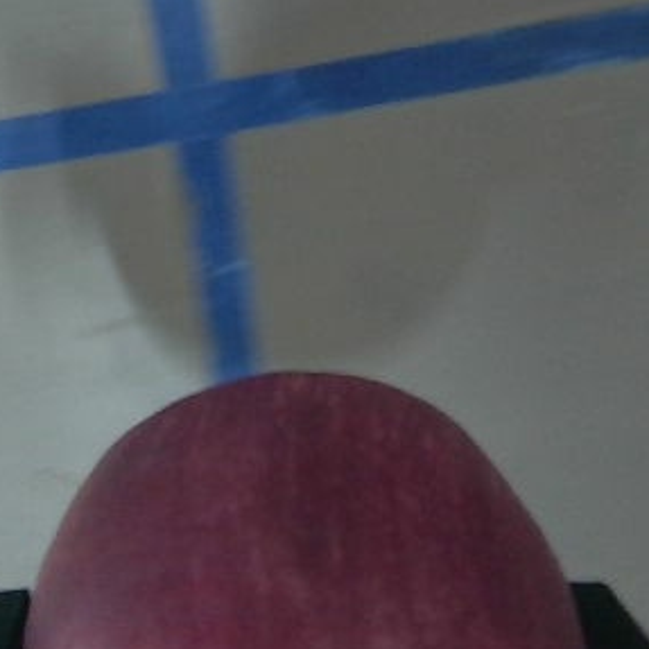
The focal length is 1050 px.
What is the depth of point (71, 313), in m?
0.209
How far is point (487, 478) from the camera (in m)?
0.149
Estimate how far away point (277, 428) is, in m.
0.146
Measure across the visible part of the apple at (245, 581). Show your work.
Real size: about 7.1 cm
Opposite edges: (39, 581), (564, 581)
Size in pixels = 564 - 39 = 525 px
